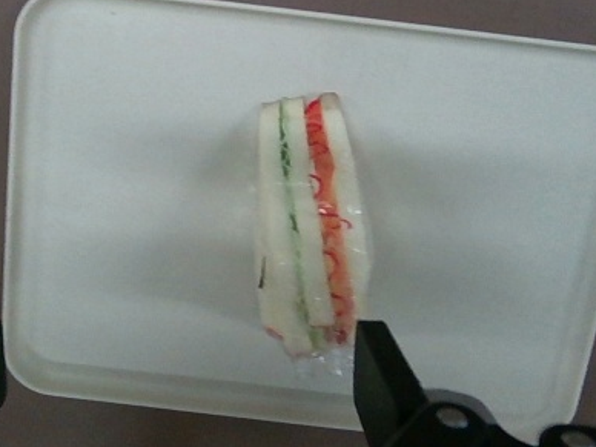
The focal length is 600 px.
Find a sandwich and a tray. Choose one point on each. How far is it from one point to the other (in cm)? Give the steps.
Sandwich: at (309, 221), depth ≈ 32.5 cm
Tray: at (132, 145), depth ≈ 37.0 cm
Gap across the image ≈ 11.1 cm
Depth gap = 37.0 - 32.5 = 4.5 cm
Distance = √(gap across the image² + depth gap²) = √(11.1² + 4.5²) = 12.0 cm
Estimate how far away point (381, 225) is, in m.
0.376
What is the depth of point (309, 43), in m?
0.356
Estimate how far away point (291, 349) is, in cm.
32.0
